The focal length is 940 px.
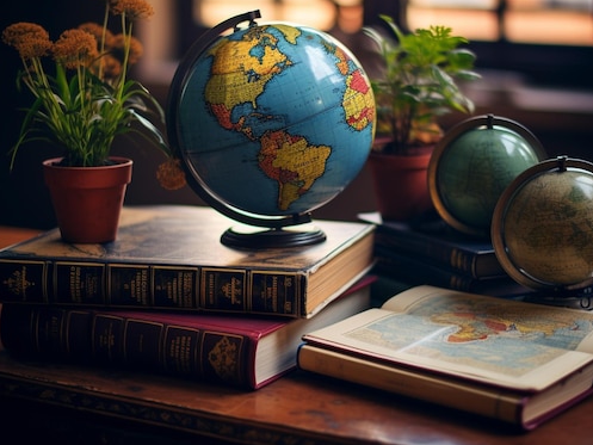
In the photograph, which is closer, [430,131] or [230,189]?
[230,189]

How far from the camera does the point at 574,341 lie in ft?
3.94

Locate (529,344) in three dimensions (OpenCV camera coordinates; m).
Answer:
(0.29, 0.15, 1.20)

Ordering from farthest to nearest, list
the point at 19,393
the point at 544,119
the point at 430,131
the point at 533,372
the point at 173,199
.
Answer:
1. the point at 173,199
2. the point at 544,119
3. the point at 430,131
4. the point at 19,393
5. the point at 533,372

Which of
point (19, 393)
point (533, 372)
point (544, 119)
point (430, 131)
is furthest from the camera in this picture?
point (544, 119)

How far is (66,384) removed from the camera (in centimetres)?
127

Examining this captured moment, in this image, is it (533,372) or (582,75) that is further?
(582,75)

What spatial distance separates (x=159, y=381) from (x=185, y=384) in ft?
0.13

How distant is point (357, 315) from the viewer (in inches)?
52.4

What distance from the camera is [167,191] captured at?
3400mm

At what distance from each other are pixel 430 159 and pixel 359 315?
13.2 inches

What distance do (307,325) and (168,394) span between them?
23cm

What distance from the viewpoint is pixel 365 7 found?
3118 mm

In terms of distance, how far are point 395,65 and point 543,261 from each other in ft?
1.65

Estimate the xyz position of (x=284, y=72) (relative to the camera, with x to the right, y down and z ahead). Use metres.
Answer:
(-0.02, -0.21, 1.30)

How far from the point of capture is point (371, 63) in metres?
2.84

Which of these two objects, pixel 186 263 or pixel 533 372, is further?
pixel 186 263

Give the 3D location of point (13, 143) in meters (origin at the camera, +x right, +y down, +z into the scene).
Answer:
(-1.14, -0.32, 3.79)

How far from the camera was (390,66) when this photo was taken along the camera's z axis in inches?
64.4

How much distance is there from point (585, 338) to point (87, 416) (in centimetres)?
67

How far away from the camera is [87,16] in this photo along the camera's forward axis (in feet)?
11.5

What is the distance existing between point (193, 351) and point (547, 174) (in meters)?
0.54

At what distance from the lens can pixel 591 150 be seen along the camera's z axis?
2.64m
